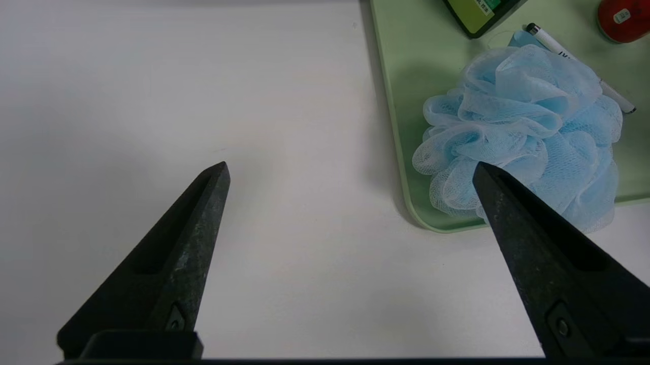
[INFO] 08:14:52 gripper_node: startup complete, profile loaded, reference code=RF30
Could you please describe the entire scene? A green tray lies on a plain white surface towards the upper right. It holds a light blue mesh pouf, a white marker with a black tip, a red rounded object and a dark item with a yellow-green face, the last two only partly in view. Two dark gripper fingers extend into the view from the lower left and lower right.
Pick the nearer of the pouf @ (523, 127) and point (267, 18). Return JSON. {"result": "pouf @ (523, 127)"}
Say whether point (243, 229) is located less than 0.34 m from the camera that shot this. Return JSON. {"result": true}
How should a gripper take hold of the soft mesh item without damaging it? Gently, by its bunched centre
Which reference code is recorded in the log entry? The recorded reference code is RF30.
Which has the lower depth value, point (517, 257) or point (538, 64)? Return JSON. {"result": "point (517, 257)"}
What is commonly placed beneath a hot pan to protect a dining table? A trivet
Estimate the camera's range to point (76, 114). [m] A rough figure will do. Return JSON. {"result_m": 0.26}
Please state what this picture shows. The picture shows two dark gripper fingers above a white surface, with a light blue mesh bath pouf and several other items on a green tray.
